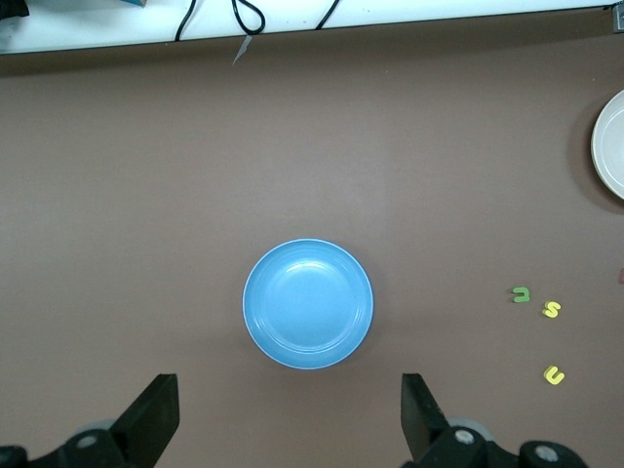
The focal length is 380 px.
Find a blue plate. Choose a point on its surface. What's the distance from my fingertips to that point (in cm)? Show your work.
Where the fingertips would meet: pixel (291, 381), depth ≈ 16.4 cm
Blue plate: pixel (308, 292), depth ≈ 58.9 cm
Ahead = object depth - fingertip depth = 58.9 - 16.4 = 42.5 cm
Right of the fingertips ≈ 0.0 cm
Down from the fingertips ≈ 2.3 cm
Distance = √(ahead² + right² + down²) = √(42.5² + 0.0² + 2.3²) = 42.6 cm
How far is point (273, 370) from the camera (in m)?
0.593
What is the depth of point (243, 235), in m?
0.600
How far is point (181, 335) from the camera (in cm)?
59.7
